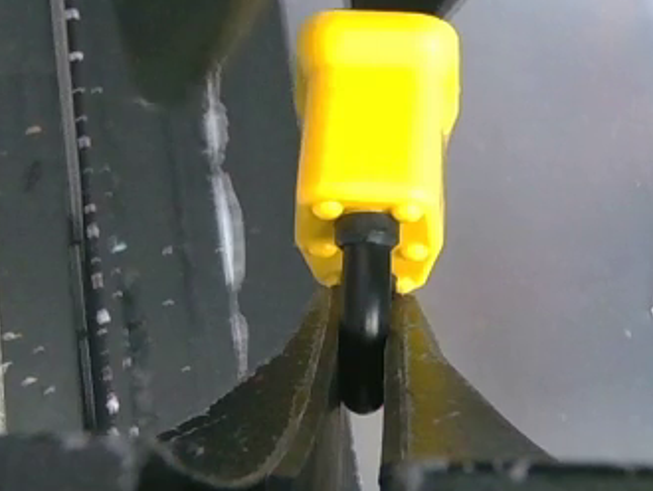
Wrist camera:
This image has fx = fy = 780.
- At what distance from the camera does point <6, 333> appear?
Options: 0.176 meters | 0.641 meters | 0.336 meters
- 0.336 meters
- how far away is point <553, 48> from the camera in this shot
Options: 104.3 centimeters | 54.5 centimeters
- 54.5 centimeters
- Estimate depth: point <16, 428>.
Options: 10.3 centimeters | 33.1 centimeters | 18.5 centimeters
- 33.1 centimeters
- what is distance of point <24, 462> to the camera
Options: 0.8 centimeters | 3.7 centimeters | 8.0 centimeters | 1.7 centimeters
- 3.7 centimeters
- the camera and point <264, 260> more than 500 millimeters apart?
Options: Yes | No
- No
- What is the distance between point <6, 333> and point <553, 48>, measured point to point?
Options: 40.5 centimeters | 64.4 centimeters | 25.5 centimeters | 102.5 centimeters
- 40.5 centimeters
